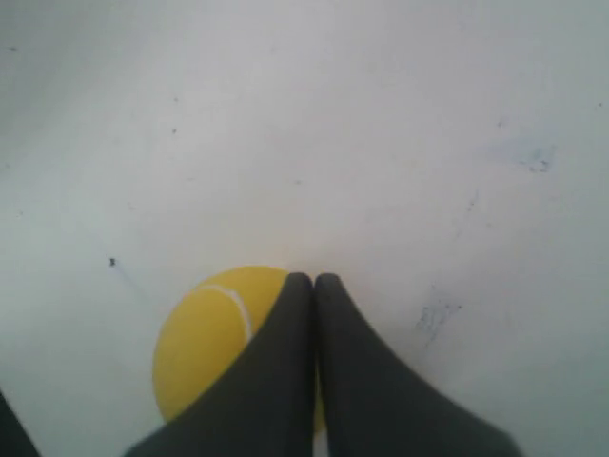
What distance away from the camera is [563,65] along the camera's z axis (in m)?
0.170

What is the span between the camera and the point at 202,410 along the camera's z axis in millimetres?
70

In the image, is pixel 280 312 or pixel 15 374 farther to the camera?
pixel 15 374

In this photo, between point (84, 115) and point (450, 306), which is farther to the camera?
point (84, 115)

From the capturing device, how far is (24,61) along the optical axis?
0.214 metres

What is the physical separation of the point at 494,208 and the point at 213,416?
0.446 ft

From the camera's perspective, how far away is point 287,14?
19.1 centimetres

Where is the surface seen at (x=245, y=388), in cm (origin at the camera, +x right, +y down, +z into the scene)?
(-0.9, 2.9, 7.6)

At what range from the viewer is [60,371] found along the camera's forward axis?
0.197 meters

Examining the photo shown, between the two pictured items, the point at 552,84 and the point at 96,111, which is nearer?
the point at 552,84

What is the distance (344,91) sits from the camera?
18.6 cm

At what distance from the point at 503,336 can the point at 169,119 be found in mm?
155

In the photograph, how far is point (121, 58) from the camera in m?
0.203

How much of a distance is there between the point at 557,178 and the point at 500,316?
0.053 m

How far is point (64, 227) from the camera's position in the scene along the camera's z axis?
0.203 meters

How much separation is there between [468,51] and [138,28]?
0.136 metres

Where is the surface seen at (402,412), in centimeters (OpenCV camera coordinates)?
(1.4, 2.9, 6.8)
